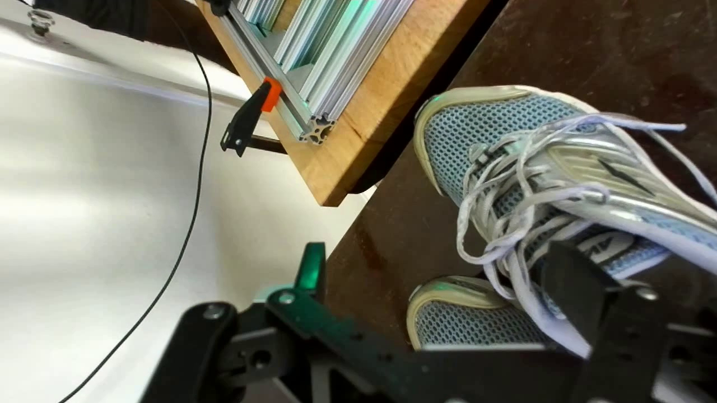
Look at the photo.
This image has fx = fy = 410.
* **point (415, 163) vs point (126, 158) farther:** point (126, 158)
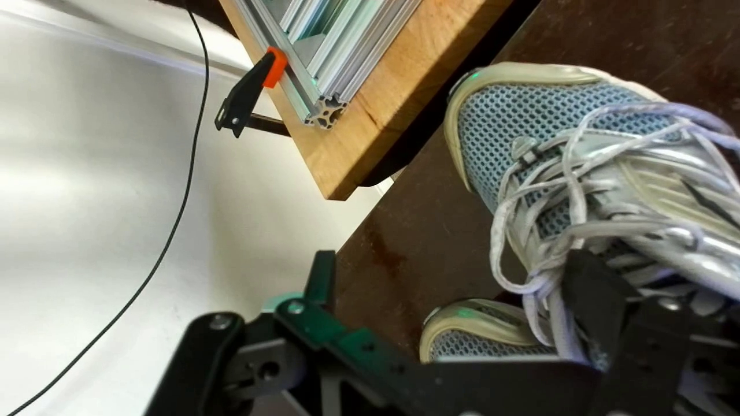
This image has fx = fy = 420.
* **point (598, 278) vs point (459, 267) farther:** point (459, 267)
